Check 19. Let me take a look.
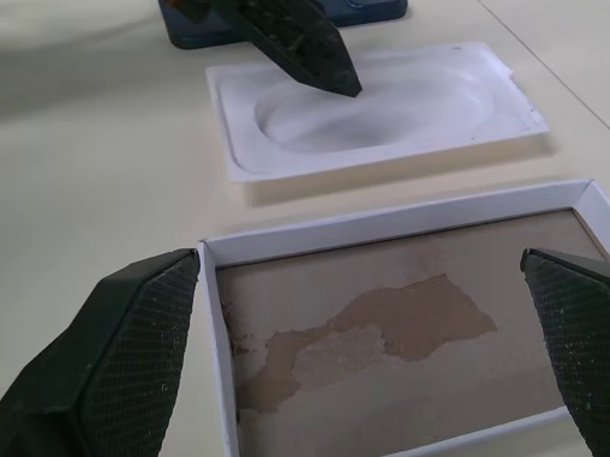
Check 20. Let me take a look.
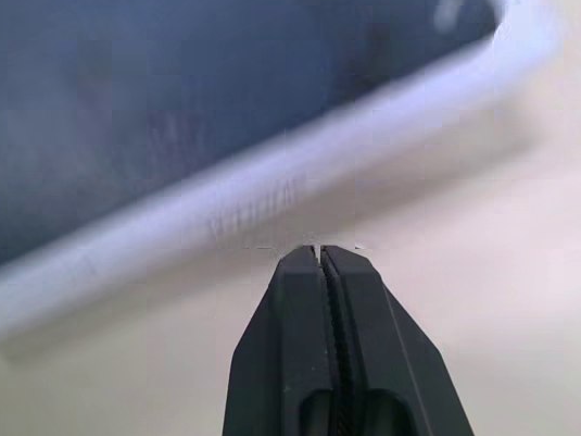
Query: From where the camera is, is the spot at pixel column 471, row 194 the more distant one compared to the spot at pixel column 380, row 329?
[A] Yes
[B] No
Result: A
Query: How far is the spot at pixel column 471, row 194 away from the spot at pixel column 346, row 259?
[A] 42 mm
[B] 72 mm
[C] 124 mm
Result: B
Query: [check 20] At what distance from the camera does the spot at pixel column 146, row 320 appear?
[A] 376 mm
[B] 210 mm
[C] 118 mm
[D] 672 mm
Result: C
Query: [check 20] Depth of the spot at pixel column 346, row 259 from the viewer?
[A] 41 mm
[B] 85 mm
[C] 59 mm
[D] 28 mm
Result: B
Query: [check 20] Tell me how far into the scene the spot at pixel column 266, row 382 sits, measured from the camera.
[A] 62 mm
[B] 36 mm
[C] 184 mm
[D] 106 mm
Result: A
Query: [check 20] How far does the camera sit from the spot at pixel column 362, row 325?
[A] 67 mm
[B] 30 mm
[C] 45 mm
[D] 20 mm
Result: A
